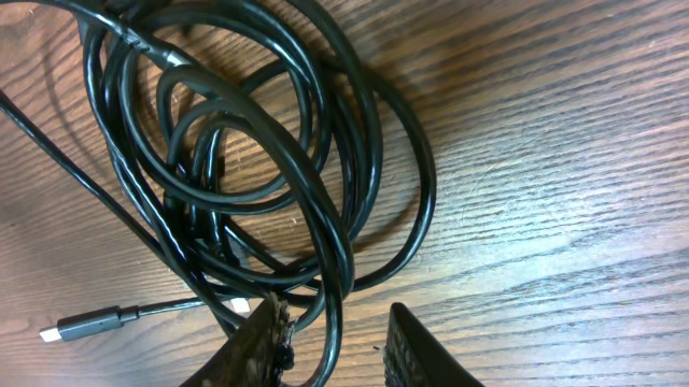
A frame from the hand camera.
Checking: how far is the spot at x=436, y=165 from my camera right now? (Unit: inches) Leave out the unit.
4.8
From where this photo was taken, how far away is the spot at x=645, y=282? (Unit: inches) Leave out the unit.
4.6
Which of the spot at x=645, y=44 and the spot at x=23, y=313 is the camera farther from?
spot at x=23, y=313
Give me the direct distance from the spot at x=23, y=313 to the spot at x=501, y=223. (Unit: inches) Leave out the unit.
16.0
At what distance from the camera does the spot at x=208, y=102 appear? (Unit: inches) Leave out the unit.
4.5
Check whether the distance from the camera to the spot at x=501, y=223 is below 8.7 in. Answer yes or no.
Yes.
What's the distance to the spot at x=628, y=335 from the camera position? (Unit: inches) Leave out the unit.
5.1
